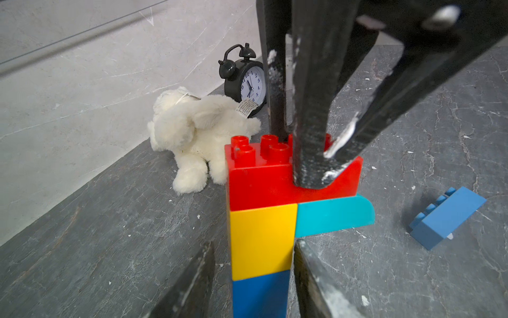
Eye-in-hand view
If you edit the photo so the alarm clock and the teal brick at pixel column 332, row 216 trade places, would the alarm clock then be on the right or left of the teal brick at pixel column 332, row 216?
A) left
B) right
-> B
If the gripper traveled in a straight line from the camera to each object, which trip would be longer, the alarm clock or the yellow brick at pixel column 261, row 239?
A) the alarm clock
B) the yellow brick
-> A
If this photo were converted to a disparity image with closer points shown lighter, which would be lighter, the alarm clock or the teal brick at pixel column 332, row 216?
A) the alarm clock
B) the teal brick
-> B
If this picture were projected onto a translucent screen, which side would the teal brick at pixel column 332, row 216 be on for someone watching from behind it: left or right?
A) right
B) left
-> B
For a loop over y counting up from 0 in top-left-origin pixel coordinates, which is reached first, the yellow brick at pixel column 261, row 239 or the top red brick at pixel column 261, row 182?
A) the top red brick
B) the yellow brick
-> A
